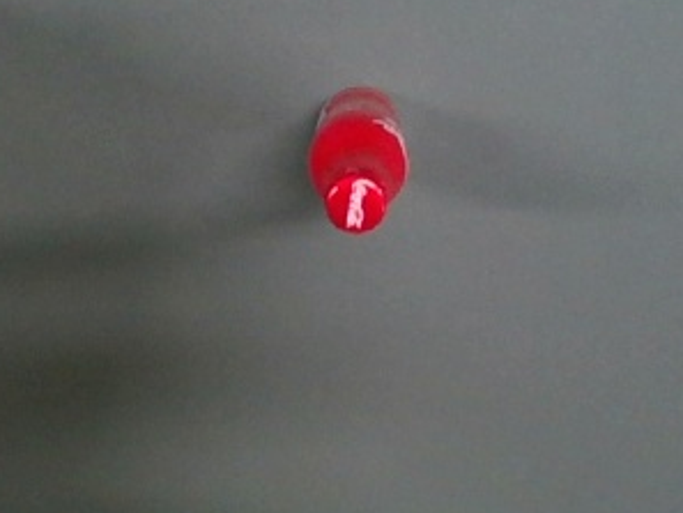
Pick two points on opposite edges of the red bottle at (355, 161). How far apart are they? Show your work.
True span ~ 5.0 cm
Edge pixels: (309, 161), (408, 161)
Apparent span = 408 - 309 = 99 px
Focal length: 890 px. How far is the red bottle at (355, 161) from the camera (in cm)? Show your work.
Distance = focal length * true span / apparent span = 890 * 5.0 / 99 = 44.9 cm
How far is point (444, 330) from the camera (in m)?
0.617
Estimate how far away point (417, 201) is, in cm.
58.8
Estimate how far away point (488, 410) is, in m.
0.636
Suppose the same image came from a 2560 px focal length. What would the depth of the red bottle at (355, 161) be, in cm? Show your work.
Distance = focal length * true span / apparent span = 2560 * 5.0 / 99 = 129.3 cm
